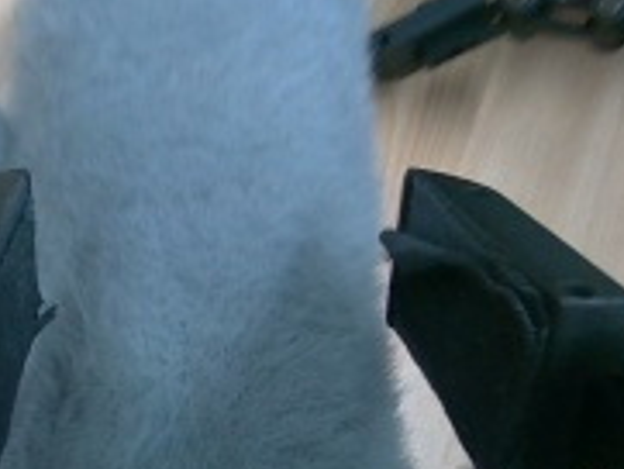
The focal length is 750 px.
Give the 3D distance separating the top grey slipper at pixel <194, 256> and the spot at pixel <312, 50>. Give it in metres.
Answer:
0.063 m
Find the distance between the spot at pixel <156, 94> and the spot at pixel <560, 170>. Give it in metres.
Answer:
0.153 m
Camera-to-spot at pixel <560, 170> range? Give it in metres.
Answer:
0.264 m
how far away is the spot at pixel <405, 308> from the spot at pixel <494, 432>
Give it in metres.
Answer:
0.027 m
